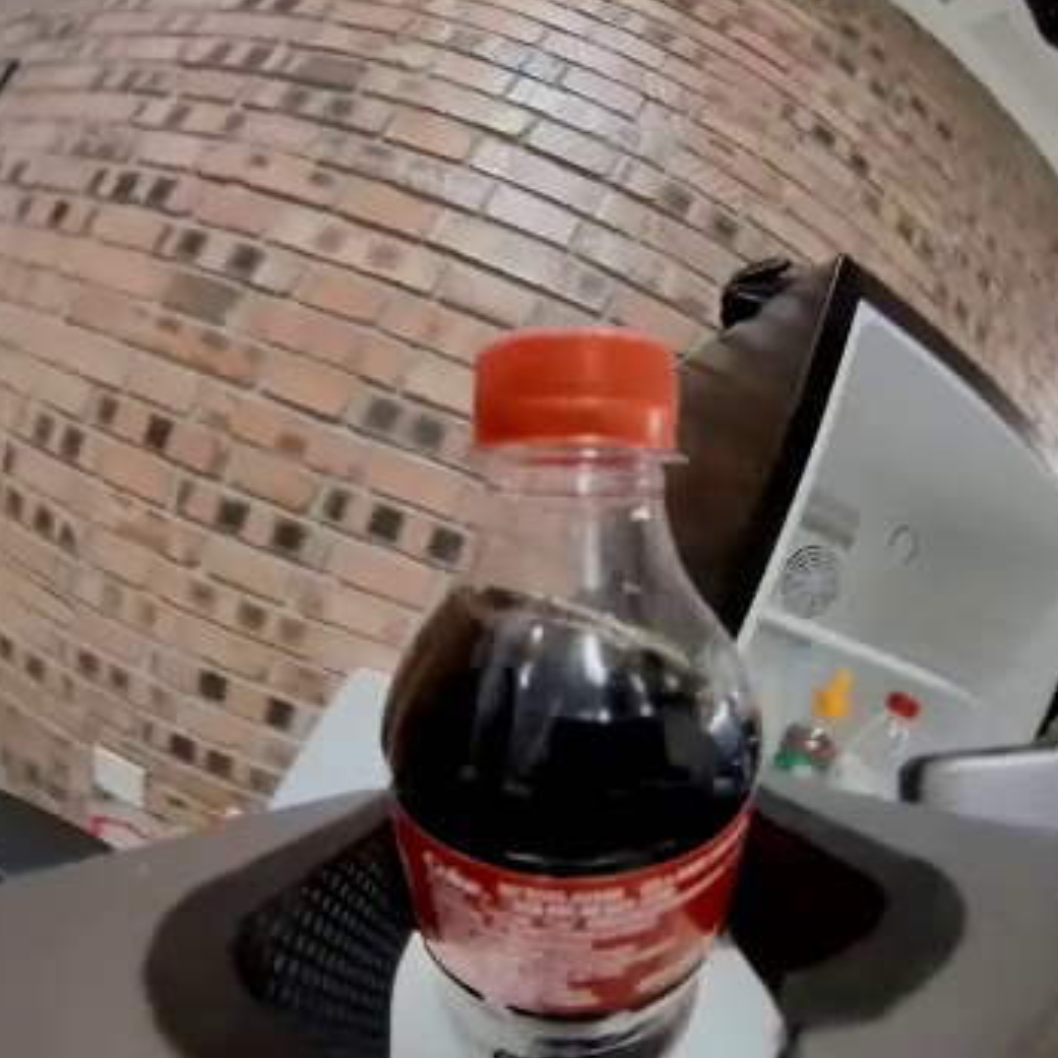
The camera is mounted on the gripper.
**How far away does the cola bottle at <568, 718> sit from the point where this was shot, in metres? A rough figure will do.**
0.06 m

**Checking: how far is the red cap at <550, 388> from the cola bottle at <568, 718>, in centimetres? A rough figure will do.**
5 cm

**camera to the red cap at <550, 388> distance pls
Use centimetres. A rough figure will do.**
7 cm

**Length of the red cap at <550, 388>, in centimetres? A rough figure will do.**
3 cm

